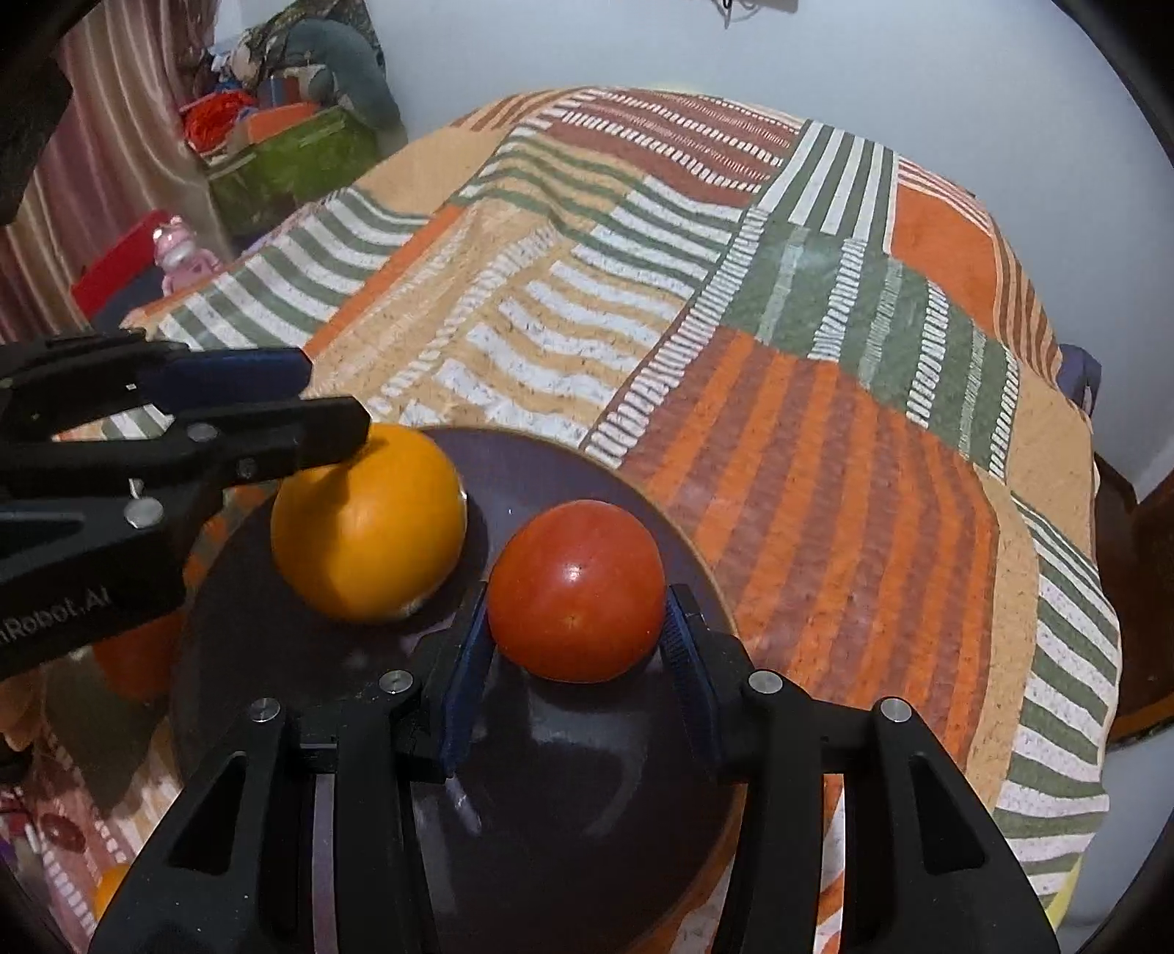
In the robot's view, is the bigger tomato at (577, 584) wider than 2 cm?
yes
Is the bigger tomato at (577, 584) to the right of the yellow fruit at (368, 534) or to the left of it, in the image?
right
